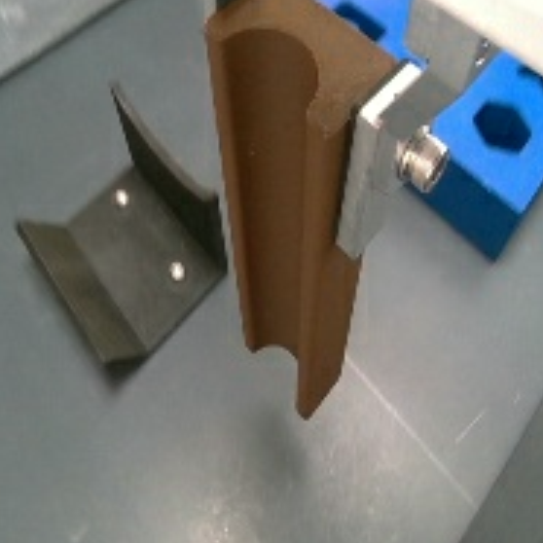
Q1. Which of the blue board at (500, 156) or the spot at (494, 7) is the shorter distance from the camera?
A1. The spot at (494, 7) is closest.

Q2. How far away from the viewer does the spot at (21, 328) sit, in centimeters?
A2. That's 34 centimeters.

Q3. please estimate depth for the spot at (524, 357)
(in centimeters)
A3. 33 centimeters, roughly.

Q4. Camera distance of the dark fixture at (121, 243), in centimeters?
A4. 36 centimeters.

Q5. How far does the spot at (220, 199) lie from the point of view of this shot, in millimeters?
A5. 387 millimeters, roughly.

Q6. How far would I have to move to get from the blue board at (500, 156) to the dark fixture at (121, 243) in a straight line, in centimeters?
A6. I get 29 centimeters.

